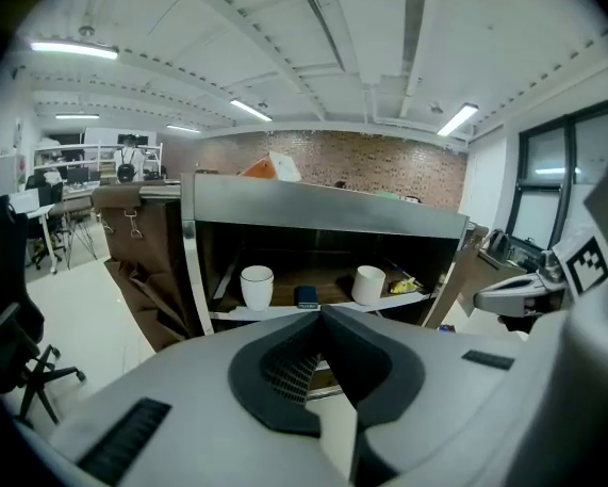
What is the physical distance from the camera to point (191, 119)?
3.465 meters

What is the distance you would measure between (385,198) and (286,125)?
4434mm

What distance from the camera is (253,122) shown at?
3849mm

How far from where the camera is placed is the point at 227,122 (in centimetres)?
387.6

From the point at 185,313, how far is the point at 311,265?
44.9cm

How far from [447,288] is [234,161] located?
17.113 ft

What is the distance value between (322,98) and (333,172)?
163.9 cm

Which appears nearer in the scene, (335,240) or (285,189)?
(285,189)

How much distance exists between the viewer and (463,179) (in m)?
2.541

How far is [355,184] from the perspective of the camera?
344.9 centimetres

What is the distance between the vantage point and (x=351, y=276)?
0.590 meters

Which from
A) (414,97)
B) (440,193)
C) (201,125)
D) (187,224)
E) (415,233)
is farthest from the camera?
(201,125)

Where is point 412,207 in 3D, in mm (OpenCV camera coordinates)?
(241, -78, 305)

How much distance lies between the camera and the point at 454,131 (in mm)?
2048

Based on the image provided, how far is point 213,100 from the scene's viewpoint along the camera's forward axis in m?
2.648

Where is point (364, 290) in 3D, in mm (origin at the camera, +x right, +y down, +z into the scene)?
(166, 133, 421)

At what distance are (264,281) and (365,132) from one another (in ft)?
13.187

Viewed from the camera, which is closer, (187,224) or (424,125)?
(187,224)

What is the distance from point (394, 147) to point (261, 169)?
3.913 m

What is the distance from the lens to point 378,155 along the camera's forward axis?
10.131ft

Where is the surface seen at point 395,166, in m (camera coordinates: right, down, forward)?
(2.050, -1.718, 3.037)

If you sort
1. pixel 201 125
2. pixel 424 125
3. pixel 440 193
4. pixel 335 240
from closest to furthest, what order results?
pixel 335 240
pixel 424 125
pixel 440 193
pixel 201 125

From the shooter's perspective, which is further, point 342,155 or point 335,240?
point 342,155
